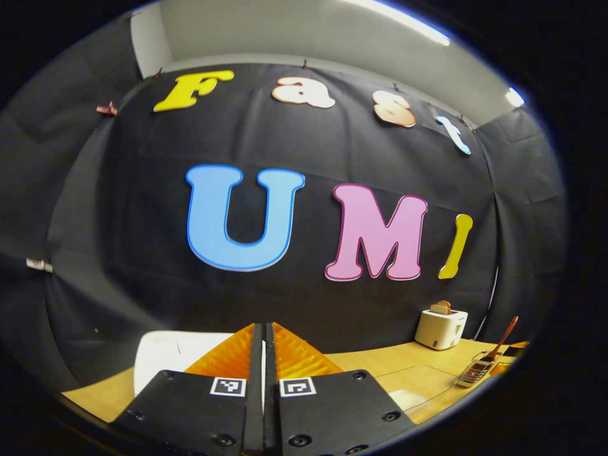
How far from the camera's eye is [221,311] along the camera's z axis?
1.596 feet

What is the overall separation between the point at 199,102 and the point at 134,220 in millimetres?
536

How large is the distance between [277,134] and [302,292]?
20.89 inches

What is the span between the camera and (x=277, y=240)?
51.6 centimetres

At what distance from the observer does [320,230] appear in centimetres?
54.2

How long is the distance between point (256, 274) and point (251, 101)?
653 millimetres

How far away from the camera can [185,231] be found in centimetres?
47.4

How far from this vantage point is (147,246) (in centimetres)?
44.7

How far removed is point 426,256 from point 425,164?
0.381m

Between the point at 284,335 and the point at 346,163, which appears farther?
the point at 346,163

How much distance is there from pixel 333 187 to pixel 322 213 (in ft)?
0.312

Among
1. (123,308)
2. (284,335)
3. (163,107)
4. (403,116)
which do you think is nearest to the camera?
(284,335)

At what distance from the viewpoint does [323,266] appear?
0.538m

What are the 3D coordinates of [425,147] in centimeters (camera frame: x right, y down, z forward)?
(51.7, -36.4, 66.0)

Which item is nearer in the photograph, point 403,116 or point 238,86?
point 238,86

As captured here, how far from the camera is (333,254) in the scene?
0.544 metres

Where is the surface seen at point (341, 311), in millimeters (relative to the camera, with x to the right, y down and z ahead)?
(121, 282, 557)

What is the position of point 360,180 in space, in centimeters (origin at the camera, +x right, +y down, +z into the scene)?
(17.2, -15.8, 57.8)

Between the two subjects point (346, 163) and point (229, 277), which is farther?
point (346, 163)

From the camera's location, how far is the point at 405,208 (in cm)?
59.5

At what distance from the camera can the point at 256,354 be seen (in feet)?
0.277

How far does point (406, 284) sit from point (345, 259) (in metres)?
0.262

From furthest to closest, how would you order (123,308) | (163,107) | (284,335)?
(163,107), (123,308), (284,335)
